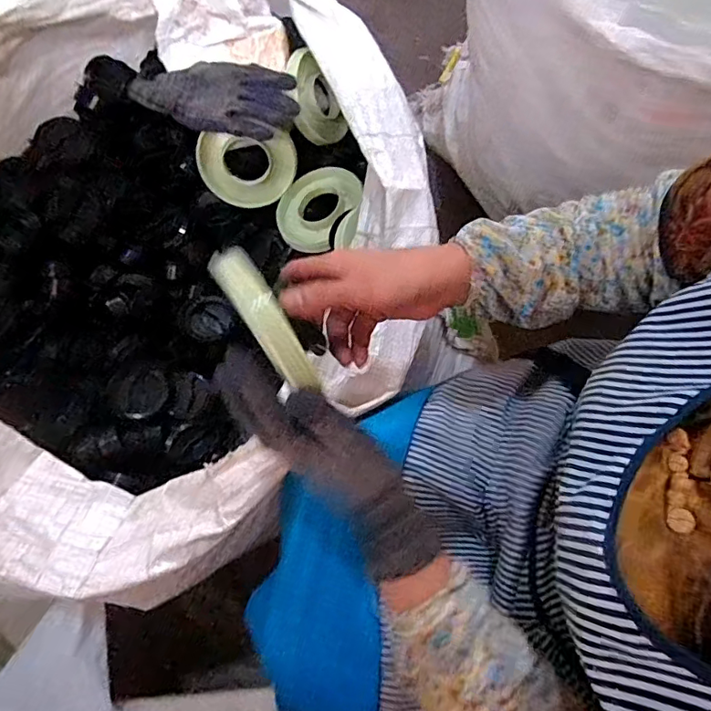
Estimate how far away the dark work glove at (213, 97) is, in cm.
67.0
